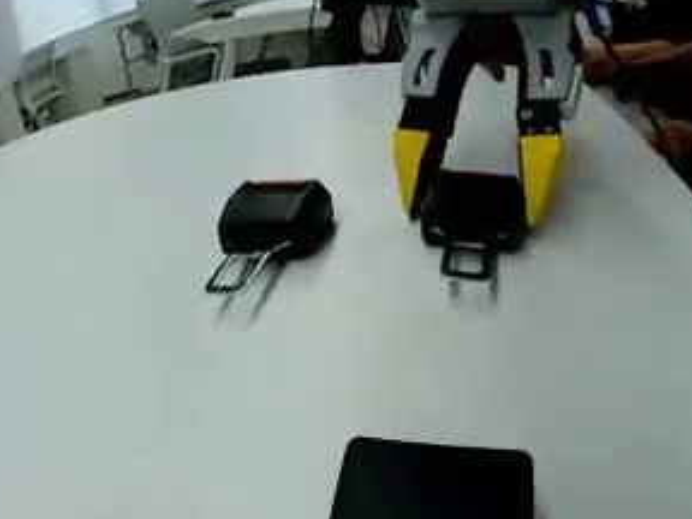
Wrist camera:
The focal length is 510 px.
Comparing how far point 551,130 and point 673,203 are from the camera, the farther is point 673,203.
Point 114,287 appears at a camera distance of 255 millimetres.
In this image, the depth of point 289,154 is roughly 371 millimetres.
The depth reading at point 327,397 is 173 millimetres.
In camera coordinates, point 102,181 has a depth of 403 millimetres.
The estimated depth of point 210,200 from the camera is 324 millimetres.
